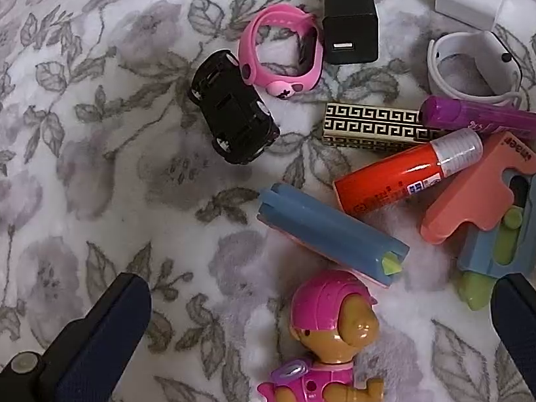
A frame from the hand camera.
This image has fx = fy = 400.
farther target (the blue case seen at x=319, y=226, the black cube seen at x=351, y=23) - the black cube
the blue case seen at x=319, y=226 physical width - 2 centimeters
Euclidean distance the floral blanket seen at x=46, y=158 to the blue case seen at x=319, y=226 - 21 centimeters
the blue case seen at x=319, y=226 longest visible dimension - 7 centimeters
